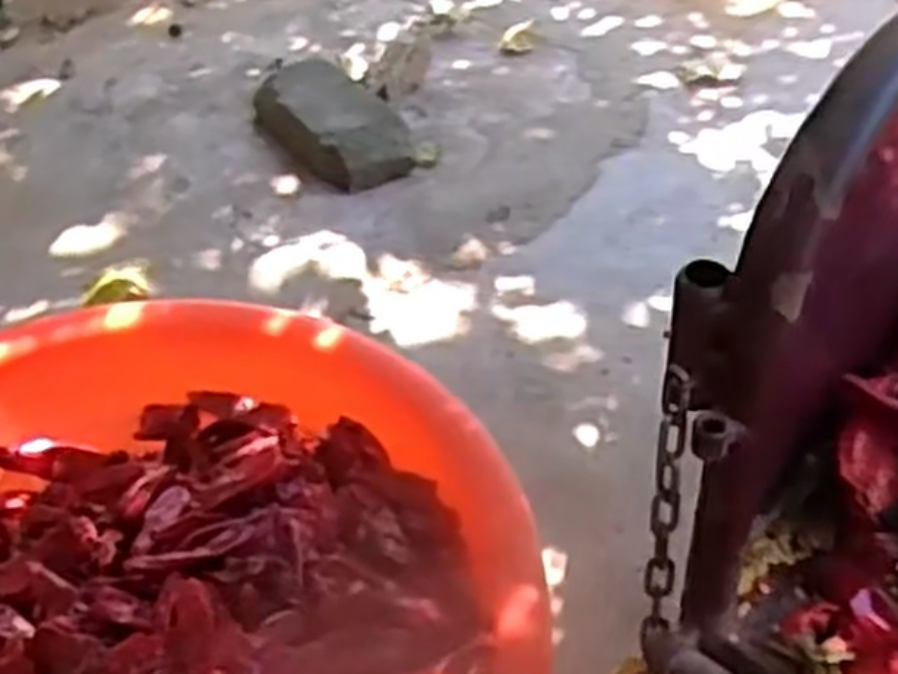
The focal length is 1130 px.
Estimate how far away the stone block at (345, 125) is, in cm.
141.8
